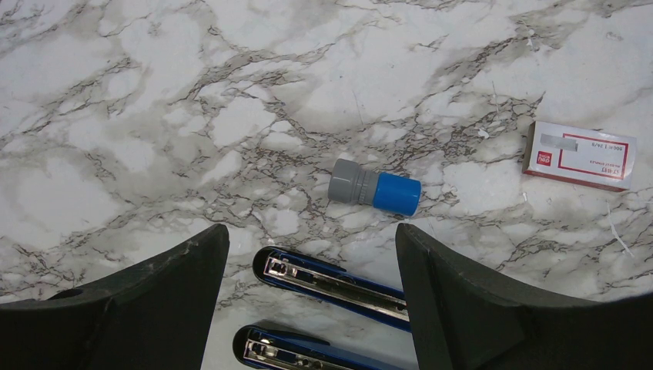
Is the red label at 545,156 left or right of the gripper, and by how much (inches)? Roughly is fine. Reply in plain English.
To line the gripper up with the red label at 545,156, it needs to move 7 inches right.

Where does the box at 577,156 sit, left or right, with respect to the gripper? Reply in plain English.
To reach the box at 577,156, the hand has to go right.

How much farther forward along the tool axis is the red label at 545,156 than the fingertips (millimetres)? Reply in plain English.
In the gripper's forward direction, the gap from the tips to the red label at 545,156 measures 91 millimetres.

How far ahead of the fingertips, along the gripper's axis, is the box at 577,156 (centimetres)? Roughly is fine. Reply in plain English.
The forward offset of the box at 577,156 from the gripper's fingertips along the gripper's axis is 9 centimetres.

